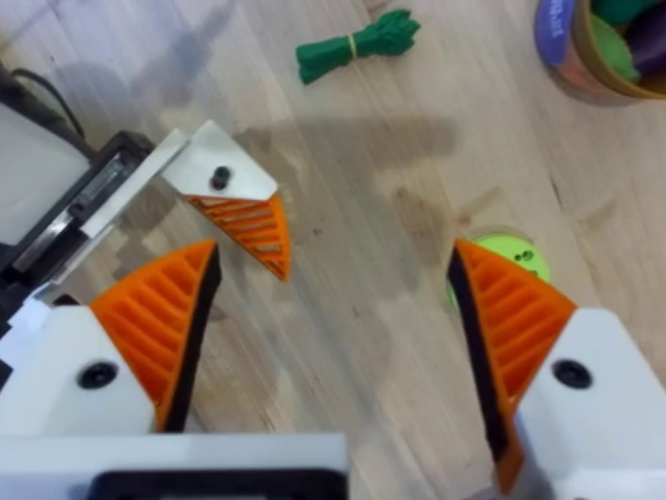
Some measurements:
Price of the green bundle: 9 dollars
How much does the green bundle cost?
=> The green bundle costs 9 dollars.
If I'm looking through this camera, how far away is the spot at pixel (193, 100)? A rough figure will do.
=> Roughly 17 inches.
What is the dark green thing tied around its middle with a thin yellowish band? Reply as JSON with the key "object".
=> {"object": "bundle of green vegetables"}
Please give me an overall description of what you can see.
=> I'm looking down at a light wooden surface, with my white and orange gripper fingers reaching in from the lower left and right. Another orange-tipped gripper comes in from the left side. A tied green bundle lies near the top, a round container with colorful items is in the upper right corner, and a lime green round object sits partly behind my right finger.
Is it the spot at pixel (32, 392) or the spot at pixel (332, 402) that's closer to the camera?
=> The spot at pixel (32, 392).
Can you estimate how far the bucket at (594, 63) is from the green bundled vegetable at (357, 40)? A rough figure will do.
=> Roughly 7 inches.
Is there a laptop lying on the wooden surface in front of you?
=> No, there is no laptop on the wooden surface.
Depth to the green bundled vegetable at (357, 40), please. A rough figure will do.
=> Roughly 16 inches.
